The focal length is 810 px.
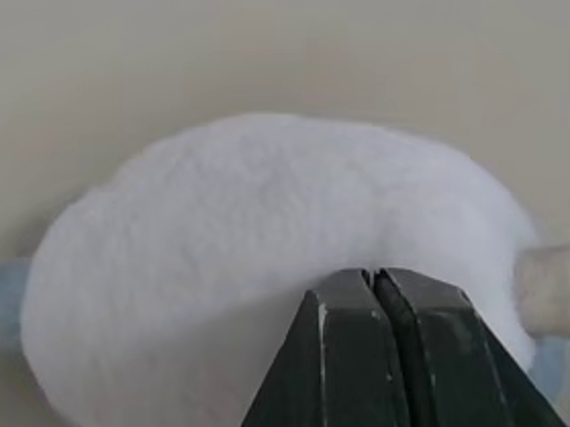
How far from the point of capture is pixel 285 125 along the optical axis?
12.4 cm

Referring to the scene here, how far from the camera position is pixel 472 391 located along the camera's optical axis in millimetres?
67

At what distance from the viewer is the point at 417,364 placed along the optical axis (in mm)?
70

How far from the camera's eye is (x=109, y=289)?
0.114 metres

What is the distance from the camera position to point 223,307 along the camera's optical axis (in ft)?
0.351

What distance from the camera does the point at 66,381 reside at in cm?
11.5

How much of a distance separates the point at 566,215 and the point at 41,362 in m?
0.120

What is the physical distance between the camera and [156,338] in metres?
0.109

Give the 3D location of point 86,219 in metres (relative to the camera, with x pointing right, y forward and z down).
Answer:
(-0.029, 0.121, 0.001)

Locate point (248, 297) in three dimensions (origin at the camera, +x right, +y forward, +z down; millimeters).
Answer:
(-5, 107, 11)

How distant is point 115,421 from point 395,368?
54 mm

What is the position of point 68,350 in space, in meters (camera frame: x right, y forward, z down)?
(-0.031, 0.115, 0.019)

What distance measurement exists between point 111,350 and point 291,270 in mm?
27

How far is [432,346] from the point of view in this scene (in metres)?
0.072

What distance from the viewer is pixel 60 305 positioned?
0.383ft

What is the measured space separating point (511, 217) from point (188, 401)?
0.187ft
